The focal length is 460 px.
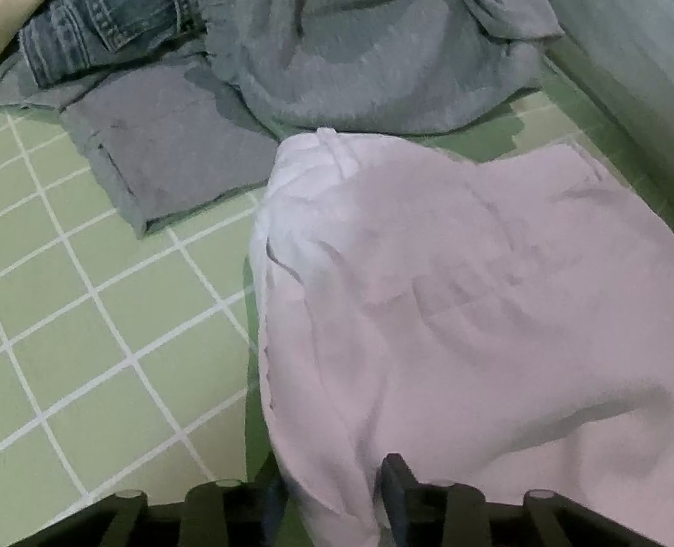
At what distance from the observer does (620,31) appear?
0.310 meters

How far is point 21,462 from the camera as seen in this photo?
0.132 meters

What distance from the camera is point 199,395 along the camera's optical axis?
0.167 meters

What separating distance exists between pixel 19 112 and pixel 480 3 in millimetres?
300

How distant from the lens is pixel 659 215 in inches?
14.14

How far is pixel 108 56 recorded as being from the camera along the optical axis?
9.39 inches

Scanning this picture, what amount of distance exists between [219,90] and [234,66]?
0.031 meters

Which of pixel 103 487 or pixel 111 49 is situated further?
pixel 111 49

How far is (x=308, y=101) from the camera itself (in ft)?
0.800

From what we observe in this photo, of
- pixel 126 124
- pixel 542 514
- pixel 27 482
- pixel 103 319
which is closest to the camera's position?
pixel 542 514

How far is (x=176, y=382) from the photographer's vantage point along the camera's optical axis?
0.168 metres

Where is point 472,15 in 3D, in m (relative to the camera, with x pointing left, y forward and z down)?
(-0.087, 0.250, -0.172)

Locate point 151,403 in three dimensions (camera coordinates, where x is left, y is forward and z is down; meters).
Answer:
(0.073, 0.160, 0.049)

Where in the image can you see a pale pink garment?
(506, 329)

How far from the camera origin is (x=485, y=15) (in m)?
0.244

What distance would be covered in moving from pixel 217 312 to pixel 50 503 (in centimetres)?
10.7

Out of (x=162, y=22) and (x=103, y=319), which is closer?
(x=103, y=319)

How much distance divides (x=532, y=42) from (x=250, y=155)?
8.10 inches

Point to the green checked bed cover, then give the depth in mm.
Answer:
[7, 329], 158 mm

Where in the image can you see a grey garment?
[371,30]
